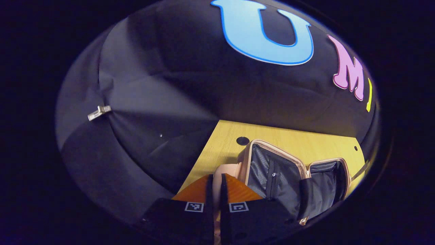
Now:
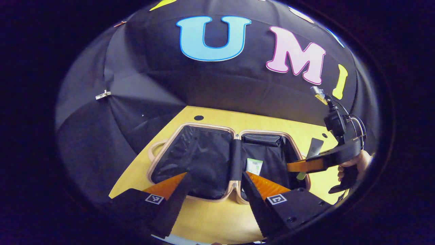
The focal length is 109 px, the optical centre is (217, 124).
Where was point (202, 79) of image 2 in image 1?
[255, 87]
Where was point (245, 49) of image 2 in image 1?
[313, 55]
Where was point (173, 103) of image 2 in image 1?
[202, 117]
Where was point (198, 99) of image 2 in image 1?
[239, 113]
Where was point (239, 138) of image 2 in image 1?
[309, 174]
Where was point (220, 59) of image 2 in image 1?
[288, 62]
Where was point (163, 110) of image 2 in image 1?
[188, 127]
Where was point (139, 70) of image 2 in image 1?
[150, 71]
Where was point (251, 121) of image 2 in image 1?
[301, 140]
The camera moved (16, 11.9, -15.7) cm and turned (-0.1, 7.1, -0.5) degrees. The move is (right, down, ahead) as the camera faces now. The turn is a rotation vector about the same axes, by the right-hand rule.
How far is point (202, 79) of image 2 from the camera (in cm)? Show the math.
Match in image 1: (255, 87)
Lens distortion: too large to triangulate
Depth ~ 49.9 cm
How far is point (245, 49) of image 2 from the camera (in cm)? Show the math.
Match in image 1: (313, 55)
Lens distortion: too large to triangulate
Depth ~ 35.1 cm
